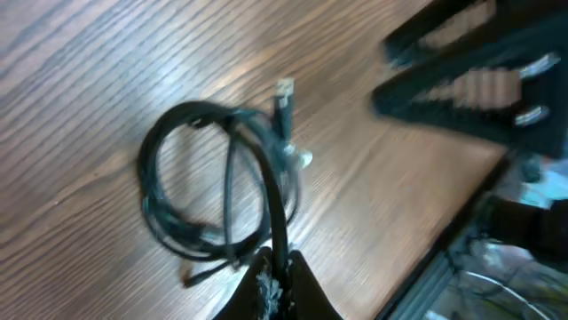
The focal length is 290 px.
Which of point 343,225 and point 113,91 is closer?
point 113,91

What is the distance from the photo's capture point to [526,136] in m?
0.12

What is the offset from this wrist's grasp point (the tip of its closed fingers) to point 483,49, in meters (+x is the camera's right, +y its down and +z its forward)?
(0.076, -0.076, 0.012)

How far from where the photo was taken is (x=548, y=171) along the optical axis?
1.674 ft

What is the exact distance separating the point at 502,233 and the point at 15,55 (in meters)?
0.56

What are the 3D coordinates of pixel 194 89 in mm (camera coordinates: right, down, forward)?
(-80, -63, 255)

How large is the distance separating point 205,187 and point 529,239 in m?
0.41

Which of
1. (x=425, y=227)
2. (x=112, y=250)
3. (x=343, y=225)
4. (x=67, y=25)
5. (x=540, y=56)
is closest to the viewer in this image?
(x=540, y=56)

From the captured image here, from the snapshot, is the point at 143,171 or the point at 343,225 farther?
the point at 343,225

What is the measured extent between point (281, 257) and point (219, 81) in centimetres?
21.3

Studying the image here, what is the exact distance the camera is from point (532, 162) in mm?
494

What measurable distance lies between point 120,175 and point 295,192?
16.9 cm

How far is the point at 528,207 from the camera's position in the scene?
39.5 centimetres

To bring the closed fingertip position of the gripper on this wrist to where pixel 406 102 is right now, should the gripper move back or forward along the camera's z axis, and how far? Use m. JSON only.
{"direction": "forward", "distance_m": 0.041}

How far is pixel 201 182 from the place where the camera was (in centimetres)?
26.7

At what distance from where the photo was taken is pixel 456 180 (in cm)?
44.3

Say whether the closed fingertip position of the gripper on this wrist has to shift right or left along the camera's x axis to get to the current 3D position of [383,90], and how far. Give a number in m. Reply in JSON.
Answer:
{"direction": "right", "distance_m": 0.048}

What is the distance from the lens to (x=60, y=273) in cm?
22.6

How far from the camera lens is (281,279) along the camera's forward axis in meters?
0.08

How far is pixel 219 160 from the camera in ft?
0.89

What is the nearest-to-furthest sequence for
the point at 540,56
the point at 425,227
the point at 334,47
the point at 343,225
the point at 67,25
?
the point at 540,56
the point at 67,25
the point at 334,47
the point at 343,225
the point at 425,227

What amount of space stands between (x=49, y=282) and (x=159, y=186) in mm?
108

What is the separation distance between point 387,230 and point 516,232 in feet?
0.57

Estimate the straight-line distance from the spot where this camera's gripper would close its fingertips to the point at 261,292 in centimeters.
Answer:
3.1

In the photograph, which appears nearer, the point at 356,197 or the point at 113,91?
the point at 113,91

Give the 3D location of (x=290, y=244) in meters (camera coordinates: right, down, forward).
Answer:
(0.006, 0.092, 0.320)

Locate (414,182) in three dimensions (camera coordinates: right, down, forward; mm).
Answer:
(179, 31, 399)
